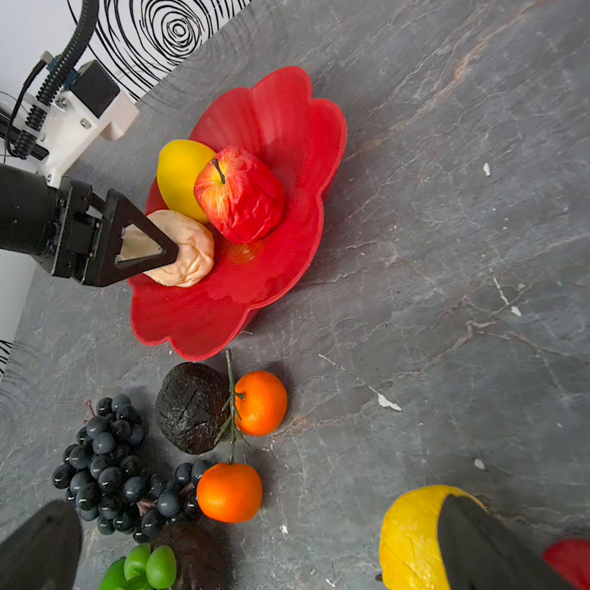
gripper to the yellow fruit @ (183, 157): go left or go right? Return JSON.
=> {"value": "left"}
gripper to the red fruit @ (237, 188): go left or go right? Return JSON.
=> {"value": "left"}
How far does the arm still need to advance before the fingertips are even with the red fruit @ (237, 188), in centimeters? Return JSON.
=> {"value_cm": 24.3}
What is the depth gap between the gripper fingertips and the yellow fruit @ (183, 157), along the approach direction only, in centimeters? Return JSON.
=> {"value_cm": 31.4}
